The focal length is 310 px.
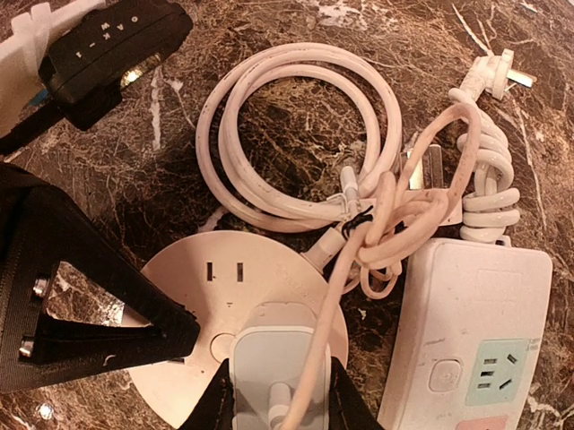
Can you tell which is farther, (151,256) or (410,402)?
(151,256)

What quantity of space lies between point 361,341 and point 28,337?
0.142 m

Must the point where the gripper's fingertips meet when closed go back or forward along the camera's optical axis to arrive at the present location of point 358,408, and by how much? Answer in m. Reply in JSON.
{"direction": "back", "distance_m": 0.031}

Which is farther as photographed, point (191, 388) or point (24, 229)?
point (191, 388)

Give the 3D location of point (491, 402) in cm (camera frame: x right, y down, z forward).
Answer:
(10.3, 9.1, 10.5)

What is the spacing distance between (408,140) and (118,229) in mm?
167

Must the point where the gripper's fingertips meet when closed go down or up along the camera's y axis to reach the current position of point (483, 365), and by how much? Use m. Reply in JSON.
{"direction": "down", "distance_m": 0.017}

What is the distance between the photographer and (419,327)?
4.51 inches

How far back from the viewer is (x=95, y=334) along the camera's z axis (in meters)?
0.095

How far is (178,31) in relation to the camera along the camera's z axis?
0.282ft

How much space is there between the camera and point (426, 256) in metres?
0.119

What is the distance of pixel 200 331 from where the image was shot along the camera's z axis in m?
0.118

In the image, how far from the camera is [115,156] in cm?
16.1

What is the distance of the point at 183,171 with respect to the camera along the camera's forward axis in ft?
0.517

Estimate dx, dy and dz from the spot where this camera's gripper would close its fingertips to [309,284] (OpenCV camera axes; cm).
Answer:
(1.2, -2.5, 2.6)

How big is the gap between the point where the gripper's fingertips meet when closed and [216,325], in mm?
36

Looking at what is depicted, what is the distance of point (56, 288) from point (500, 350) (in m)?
0.247

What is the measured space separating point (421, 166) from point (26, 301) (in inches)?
7.01

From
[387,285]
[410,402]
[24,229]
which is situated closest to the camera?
[24,229]

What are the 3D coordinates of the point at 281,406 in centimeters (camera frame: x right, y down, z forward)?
(0.1, 4.7, 6.6)

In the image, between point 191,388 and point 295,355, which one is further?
point 191,388

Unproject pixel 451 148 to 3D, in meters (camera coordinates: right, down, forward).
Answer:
(0.098, -0.038, 0.152)

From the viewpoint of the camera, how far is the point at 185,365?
0.116m

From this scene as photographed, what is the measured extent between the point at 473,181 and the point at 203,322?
15.7 centimetres

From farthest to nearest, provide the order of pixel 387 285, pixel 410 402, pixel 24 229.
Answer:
pixel 387 285 > pixel 410 402 > pixel 24 229

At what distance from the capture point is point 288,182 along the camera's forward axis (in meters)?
0.154

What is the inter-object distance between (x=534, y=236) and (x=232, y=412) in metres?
0.188
